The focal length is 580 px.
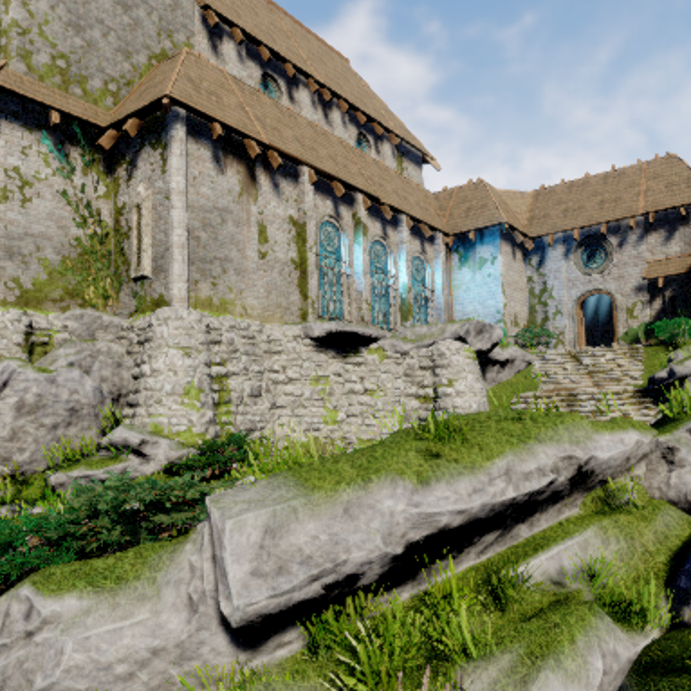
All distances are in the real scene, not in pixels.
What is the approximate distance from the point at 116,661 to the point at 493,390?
54.6ft

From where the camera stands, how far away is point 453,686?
5.63 metres

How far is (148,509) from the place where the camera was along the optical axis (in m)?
9.12

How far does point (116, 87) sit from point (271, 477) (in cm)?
1657

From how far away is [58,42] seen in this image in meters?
18.8

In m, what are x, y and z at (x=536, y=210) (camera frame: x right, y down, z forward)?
(10.13, -7.05, 29.63)

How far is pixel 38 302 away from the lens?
17.4m

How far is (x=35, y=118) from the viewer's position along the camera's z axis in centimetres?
1803

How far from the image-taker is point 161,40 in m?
21.5

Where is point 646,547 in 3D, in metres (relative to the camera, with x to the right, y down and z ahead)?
(4.29, 2.88, 7.48)

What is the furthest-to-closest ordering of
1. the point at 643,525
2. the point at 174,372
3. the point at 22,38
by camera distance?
the point at 22,38 → the point at 174,372 → the point at 643,525

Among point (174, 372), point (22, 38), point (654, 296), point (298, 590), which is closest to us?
point (298, 590)

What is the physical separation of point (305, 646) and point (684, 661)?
14.6ft

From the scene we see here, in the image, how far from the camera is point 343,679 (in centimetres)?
630

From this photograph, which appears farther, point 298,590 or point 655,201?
point 655,201

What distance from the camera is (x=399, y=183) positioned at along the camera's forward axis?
28055mm

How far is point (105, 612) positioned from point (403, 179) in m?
25.2

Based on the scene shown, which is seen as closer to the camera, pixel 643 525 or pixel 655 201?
pixel 643 525

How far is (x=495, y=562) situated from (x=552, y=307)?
2224 centimetres

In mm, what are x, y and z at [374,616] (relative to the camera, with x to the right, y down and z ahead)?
(393, 3492, 7221)

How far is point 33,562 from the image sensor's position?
811 cm

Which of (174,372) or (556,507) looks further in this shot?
(174,372)

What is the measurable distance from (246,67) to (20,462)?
663 inches
